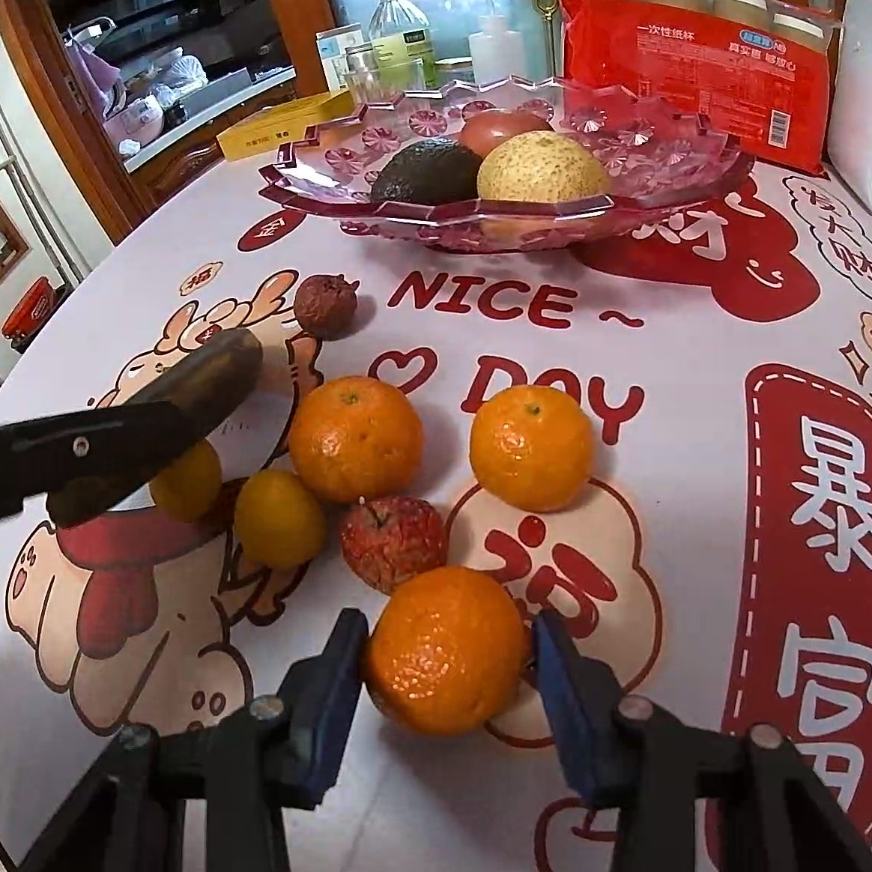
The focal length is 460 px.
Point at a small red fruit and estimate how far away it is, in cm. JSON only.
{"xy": [394, 539], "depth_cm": 12.9}
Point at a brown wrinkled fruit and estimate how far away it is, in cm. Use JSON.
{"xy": [327, 304], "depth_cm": 19.4}
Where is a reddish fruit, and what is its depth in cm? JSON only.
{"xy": [503, 127], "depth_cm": 21.1}
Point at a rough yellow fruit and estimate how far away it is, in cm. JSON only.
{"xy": [540, 168], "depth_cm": 16.1}
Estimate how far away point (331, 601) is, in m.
0.150
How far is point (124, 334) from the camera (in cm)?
26.6
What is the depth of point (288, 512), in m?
0.140
